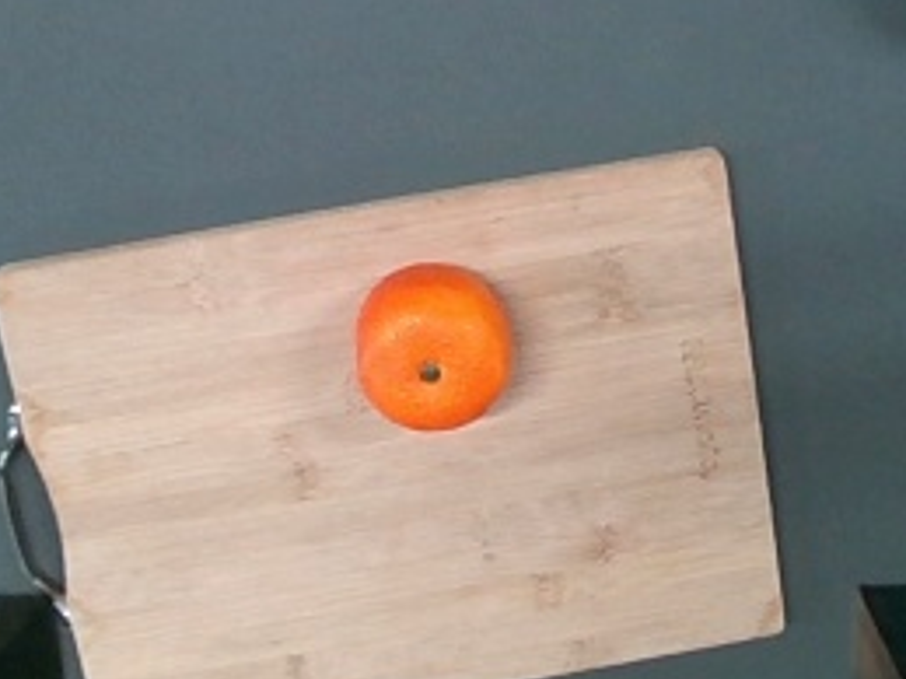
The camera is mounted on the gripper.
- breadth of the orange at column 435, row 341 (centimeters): 6.5
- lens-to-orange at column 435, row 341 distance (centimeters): 56.4
